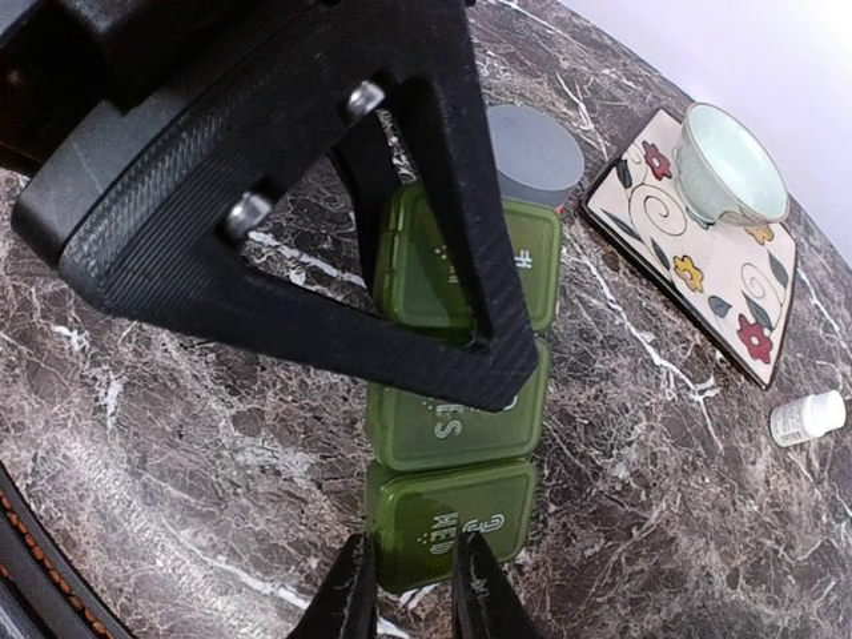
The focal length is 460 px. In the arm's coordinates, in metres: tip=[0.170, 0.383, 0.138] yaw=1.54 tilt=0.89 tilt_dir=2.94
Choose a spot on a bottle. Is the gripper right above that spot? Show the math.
Bottle: at (803, 420)
Going straight down, the gripper lands at: (415, 551)
Error right in the image: about 0.313 m
Error up in the image: about 0.044 m
Image right, in the arm's axes = (cos(yaw), sin(yaw)) = (cos(1.54), sin(1.54)) = (0.031, 1.000)
Image up, in the arm's axes = (-sin(yaw), cos(yaw)) = (-1.000, 0.031)
Move = error right * image right + error up * image up = 0.313 * (0.031, 1.000) + 0.044 * (-1.000, 0.031) = (-0.034, 0.314) m
Goal = tip + move = (0.170, 0.383) + (-0.034, 0.314) = (0.136, 0.697) m
Length of the move = sqrt((-0.034)^2 + 0.314^2) = 0.316 m
Lined up (within 0.02 m)? 0.316 >= 0.02, so no
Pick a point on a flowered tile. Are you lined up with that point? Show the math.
Flowered tile: at (726, 273)
Going straight down, the gripper lands at: (415, 551)
Error right in the image: about 0.288 m
Error up in the image: about 0.175 m
Image right, in the arm's axes = (cos(yaw), sin(yaw)) = (cos(1.54), sin(1.54)) = (0.031, 1.000)
Image up, in the arm's axes = (-sin(yaw), cos(yaw)) = (-1.000, 0.031)
Move = error right * image right + error up * image up = 0.288 * (0.031, 1.000) + 0.175 * (-1.000, 0.031) = (-0.166, 0.293) m
Goal = tip + move = (0.170, 0.383) + (-0.166, 0.293) = (0.004, 0.676) m
Length of the move = sqrt((-0.166)^2 + 0.293^2) = 0.337 m
Lined up (within 0.02 m)? 0.337 >= 0.02, so no
